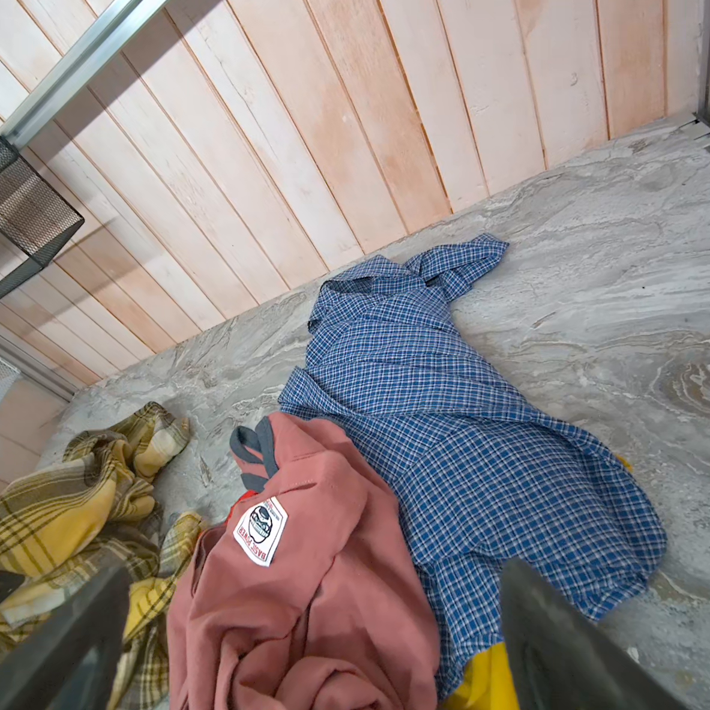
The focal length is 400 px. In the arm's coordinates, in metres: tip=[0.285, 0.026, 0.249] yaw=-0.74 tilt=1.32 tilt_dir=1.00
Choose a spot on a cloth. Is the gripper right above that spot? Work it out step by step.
Cloth: at (506, 484)
Going straight down, the gripper lands at: (525, 709)
Gap right in the image ≈ 0.036 m (as if seen from straight overhead; perspective puts the point's pixel left of the landing spot)
Gap up in the image ≈ 0.097 m
Image right, in the arm's axes = (cos(yaw), sin(yaw)) = (cos(-0.74), sin(-0.74)) = (0.738, -0.674)
Image up, in the arm's axes = (-sin(yaw), cos(yaw)) = (0.674, 0.738)
Move = gap right * image right + gap up * image up = 0.036 * (0.738, -0.674) + 0.097 * (0.674, 0.738) = (0.092, 0.047) m
Target = tip + move = (0.285, 0.026) + (0.092, 0.047) = (0.377, 0.073) m
Distance to move = sqrt(0.092^2 + 0.047^2) = 0.103 m
Lined up (within 0.02 m)? 0.103 >= 0.02, so no
